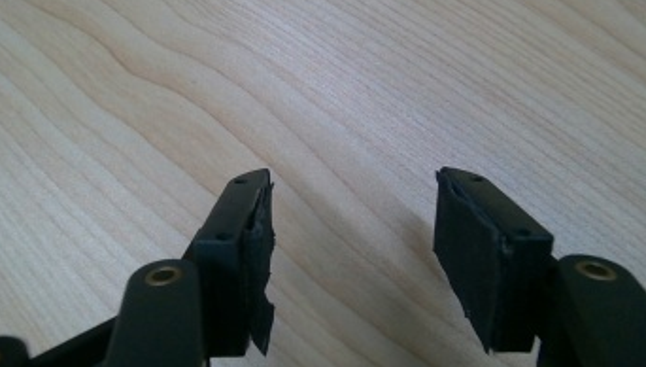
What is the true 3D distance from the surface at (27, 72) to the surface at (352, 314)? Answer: Around 14.0 centimetres, point to point.
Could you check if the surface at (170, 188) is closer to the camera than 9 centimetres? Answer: no
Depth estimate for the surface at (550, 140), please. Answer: That's 12.5 centimetres.
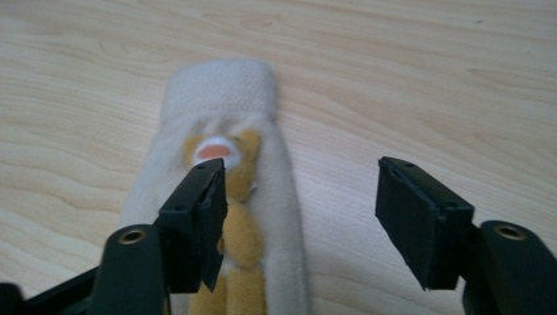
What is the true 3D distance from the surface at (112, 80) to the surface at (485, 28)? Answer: Around 29.3 centimetres, point to point.
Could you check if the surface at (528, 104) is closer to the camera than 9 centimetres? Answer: no
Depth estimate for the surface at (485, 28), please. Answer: That's 22.0 centimetres.
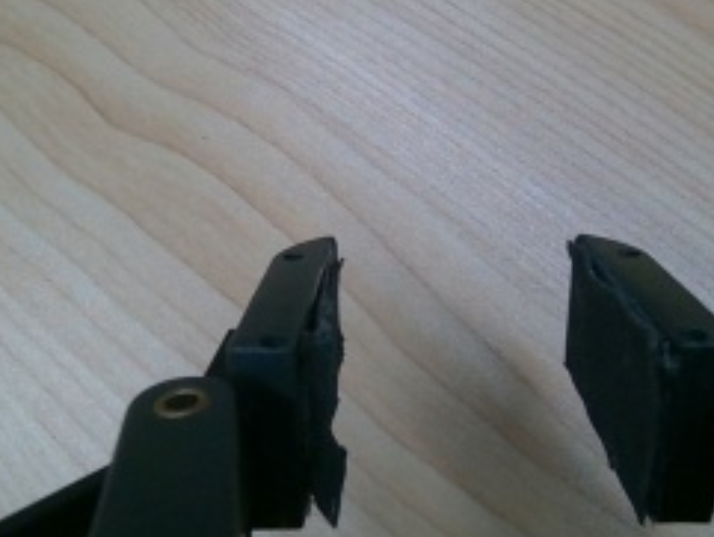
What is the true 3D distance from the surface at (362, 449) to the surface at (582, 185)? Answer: Around 7.2 centimetres, point to point.
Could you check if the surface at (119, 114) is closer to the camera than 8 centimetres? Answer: no
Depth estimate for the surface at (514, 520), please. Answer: That's 11.9 centimetres.
